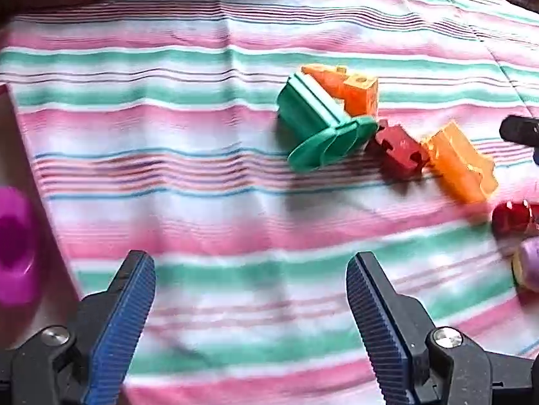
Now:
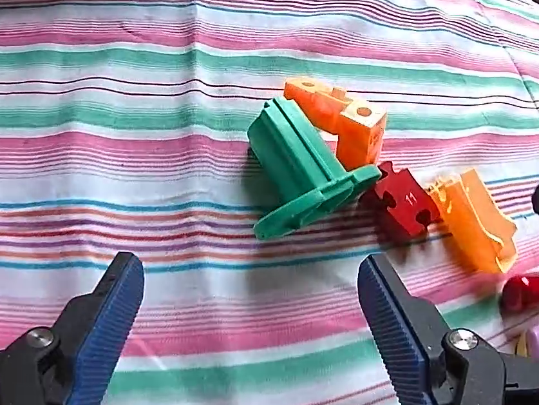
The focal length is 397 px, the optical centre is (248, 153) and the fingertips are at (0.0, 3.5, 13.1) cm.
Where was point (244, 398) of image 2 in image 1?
[291, 288]
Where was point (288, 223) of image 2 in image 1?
[311, 154]
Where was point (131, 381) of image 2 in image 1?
[200, 274]
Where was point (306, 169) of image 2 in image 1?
[321, 115]
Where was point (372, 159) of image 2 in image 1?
[371, 113]
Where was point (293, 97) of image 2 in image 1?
[308, 73]
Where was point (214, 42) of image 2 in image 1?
[244, 44]
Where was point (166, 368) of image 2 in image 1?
[227, 265]
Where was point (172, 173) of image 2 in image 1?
[222, 131]
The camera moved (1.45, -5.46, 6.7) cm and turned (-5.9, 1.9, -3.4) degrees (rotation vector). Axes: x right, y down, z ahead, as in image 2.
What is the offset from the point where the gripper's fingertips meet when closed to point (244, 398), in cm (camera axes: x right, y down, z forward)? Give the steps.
Same point in image 1: (291, 288)
Lens distortion: too large to triangulate
Depth by eye ~ 15.1 cm
Right of the camera ~ -0.2 cm
Down from the camera ~ 10.8 cm
From the fingertips = (right, down, depth) - fingertips = (-0.2, 10.8, 15.1) - (0.0, 3.5, 13.1) = (-0.2, 7.3, 2.0) cm
Would closing now pinch that exact spot? no
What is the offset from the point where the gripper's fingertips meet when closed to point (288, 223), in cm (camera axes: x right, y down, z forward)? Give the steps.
Same point in image 1: (311, 154)
Lens distortion: small
Corrected for the turn = (311, 154) rotated by (5.9, -1.9, 3.4) degrees = (299, 116)
Shift in y = 116 - 223 = -107 px
Pixels from centre = 116 - 153 = -37 px
Depth = (focal length * move down - pixels from centre * move ahead) / shift = (397 * (-5.46) - (-37) * 6.7) / (-107) = (-2167.62 - (-247.9)) / (-107) = -1919.72 / (-107) = 17.9 cm
Right of the camera = (x - centre x) * depth / focal length = (288 - 248) * 17.9 / 397 = 1.8 cm
Down from the camera = (y - centre y) * depth / focal length = (223 - 153) * 17.9 / 397 = 3.2 cm
From the fingertips = (right, down, depth) - fingertips = (1.8, 3.2, 17.9) - (0.0, 3.5, 13.1) = (1.8, -0.3, 4.8) cm
Would closing now pinch that exact spot? no
